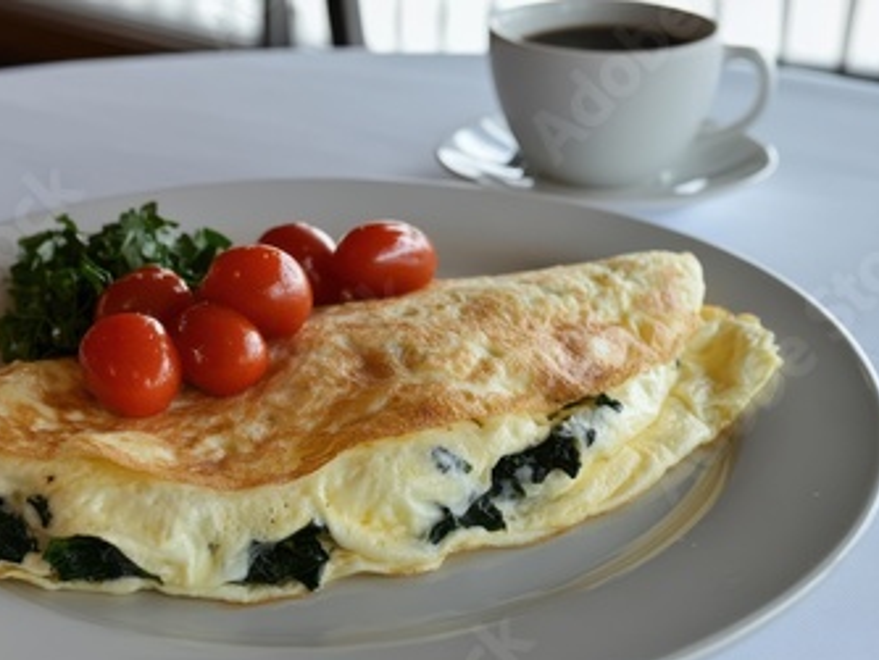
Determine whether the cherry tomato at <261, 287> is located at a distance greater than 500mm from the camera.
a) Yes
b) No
a) Yes
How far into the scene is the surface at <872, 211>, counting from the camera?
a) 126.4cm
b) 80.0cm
b) 80.0cm
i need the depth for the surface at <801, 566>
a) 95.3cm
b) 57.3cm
b) 57.3cm
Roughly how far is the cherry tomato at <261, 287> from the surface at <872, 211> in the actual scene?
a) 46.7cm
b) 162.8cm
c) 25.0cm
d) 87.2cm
c) 25.0cm
